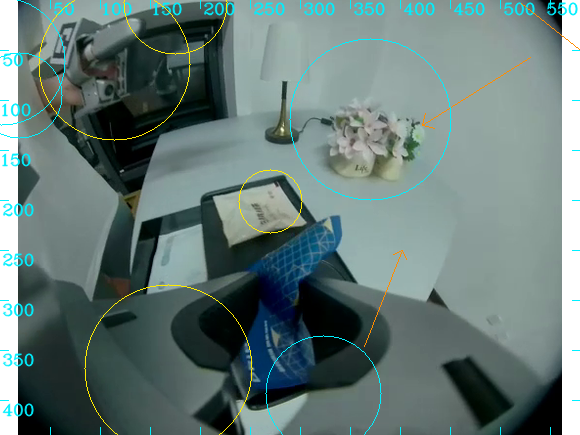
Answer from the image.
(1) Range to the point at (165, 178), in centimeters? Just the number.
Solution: 31.4
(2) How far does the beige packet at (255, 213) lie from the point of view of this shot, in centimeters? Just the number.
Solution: 17.8
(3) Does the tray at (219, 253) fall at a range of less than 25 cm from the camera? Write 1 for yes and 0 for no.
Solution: 1
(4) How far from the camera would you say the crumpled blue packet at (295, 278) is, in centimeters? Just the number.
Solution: 9.7
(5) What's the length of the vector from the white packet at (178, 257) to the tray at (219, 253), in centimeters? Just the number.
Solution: 8.7
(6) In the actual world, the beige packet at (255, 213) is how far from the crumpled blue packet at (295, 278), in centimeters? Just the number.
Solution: 10.4
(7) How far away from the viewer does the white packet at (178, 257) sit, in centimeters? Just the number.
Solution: 17.8
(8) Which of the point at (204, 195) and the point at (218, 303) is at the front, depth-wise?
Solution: point at (218, 303)
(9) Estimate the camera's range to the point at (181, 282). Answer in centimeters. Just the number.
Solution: 15.6
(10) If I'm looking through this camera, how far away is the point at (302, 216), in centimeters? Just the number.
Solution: 19.2
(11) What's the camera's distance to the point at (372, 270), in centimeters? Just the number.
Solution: 23.0
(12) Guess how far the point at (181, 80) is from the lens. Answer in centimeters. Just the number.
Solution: 80.5
